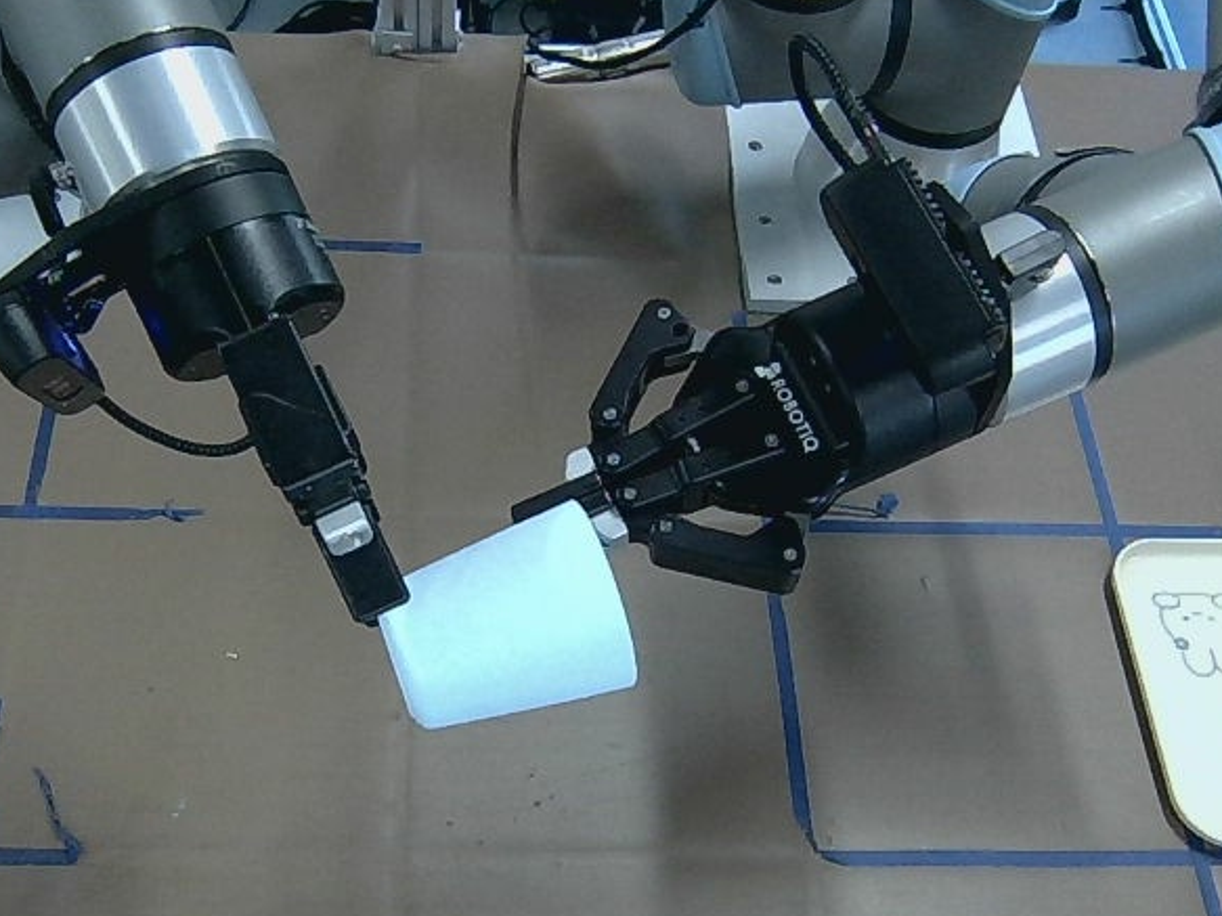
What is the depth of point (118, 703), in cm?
89.9
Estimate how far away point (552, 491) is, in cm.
56.6
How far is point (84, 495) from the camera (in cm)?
96.9
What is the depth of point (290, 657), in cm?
91.4
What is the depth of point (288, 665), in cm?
91.1
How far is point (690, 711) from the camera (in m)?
0.907
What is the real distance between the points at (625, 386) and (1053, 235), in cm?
16.9
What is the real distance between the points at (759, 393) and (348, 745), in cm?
40.6
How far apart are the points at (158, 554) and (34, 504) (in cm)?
9.1
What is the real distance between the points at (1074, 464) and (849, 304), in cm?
54.1
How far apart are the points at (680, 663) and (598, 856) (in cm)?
14.3
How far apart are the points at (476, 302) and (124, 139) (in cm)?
56.2
